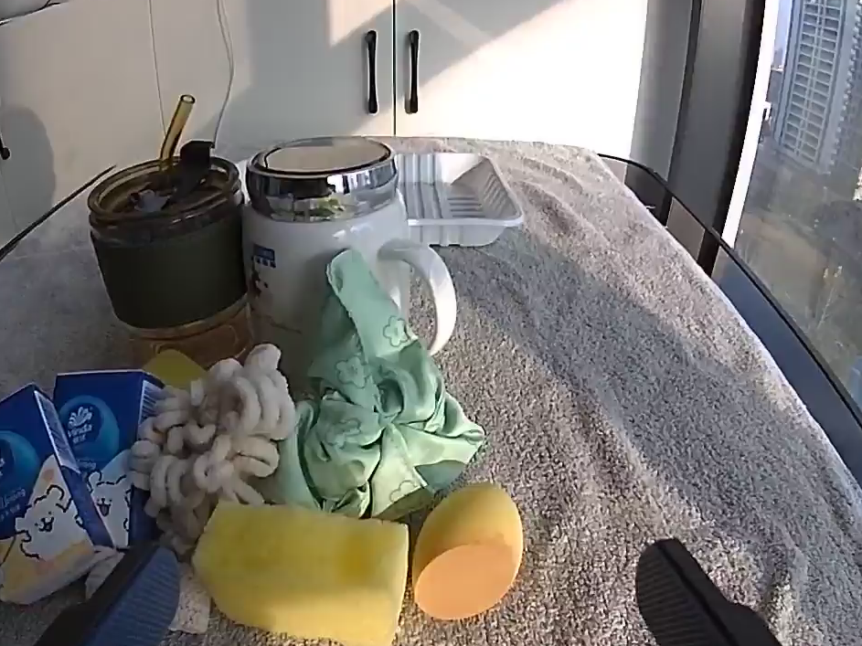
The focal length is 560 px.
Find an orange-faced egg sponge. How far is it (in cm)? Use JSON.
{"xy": [469, 563], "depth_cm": 18.5}
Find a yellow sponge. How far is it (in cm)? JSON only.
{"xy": [304, 573], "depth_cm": 15.7}
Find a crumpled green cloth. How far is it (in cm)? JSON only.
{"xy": [376, 428], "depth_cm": 21.1}
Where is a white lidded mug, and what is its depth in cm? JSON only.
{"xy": [323, 242], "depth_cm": 25.0}
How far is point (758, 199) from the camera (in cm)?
80.8
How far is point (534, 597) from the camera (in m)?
0.21
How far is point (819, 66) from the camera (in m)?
0.66
